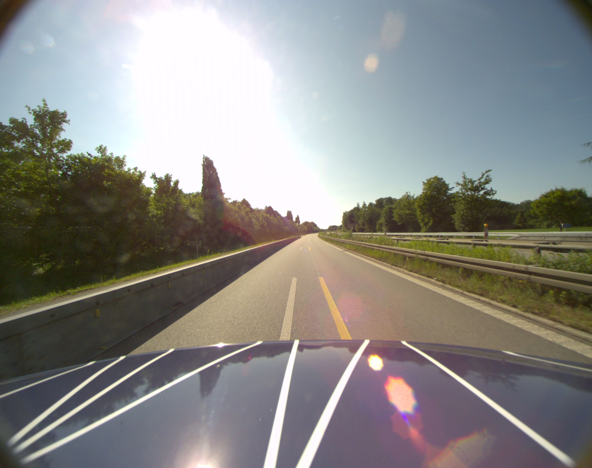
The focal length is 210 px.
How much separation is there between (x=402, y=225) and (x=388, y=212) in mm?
4398

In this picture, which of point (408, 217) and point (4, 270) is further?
point (408, 217)

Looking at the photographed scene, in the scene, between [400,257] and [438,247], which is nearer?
[438,247]

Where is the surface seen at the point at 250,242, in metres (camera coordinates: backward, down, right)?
(-43.35, 1.19, -9.77)

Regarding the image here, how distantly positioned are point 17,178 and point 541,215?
36.6 meters

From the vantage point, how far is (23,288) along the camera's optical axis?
8993 millimetres

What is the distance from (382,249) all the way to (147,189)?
17.6 m

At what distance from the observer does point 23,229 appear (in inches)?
475

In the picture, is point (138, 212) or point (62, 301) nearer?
point (62, 301)

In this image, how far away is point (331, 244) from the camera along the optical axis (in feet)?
92.8

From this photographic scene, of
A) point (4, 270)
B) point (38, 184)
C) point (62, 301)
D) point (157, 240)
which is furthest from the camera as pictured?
point (157, 240)

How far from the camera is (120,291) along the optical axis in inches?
263

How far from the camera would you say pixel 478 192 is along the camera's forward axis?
79.9 ft

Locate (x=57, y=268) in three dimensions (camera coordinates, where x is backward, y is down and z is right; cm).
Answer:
(-1148, 175, -1322)

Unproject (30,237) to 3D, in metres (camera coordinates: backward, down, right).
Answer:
(-12.31, 0.08, -15.76)

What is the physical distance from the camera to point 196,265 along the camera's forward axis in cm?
1193

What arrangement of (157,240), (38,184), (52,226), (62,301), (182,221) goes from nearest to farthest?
(62,301), (52,226), (38,184), (157,240), (182,221)

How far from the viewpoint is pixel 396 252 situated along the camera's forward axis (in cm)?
982

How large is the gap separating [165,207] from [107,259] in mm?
9770

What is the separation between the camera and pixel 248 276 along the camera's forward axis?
837 cm

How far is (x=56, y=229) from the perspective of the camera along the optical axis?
1146 cm

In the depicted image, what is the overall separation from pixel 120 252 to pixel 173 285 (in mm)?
13571

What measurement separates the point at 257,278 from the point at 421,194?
33.3 meters
